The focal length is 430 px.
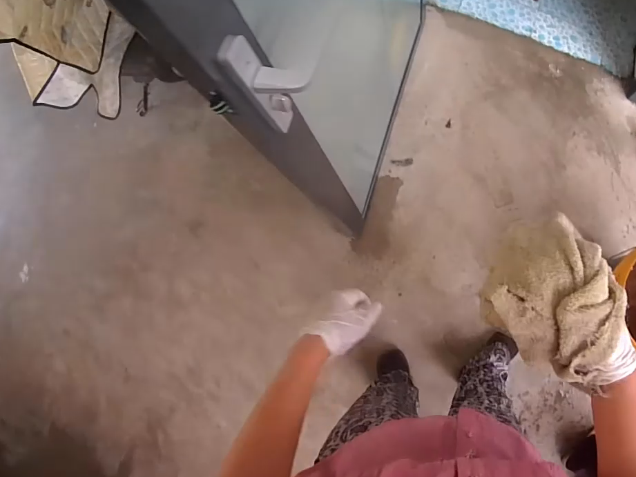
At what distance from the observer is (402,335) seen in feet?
4.180

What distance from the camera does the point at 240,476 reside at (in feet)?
1.138

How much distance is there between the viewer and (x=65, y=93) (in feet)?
3.289

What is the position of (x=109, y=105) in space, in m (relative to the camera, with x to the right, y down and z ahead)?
(-0.754, -0.462, 1.330)

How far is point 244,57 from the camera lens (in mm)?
344

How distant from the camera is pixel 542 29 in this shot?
4.400 feet

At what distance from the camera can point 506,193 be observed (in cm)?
128.1

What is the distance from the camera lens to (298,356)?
0.451 m

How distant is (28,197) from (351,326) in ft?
6.048

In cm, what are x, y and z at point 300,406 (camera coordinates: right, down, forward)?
(-2.3, 17.4, 42.1)

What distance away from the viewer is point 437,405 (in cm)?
120.0

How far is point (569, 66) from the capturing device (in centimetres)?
130.5

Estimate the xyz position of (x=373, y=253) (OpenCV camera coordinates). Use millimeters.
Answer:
(174, 48, 1332)
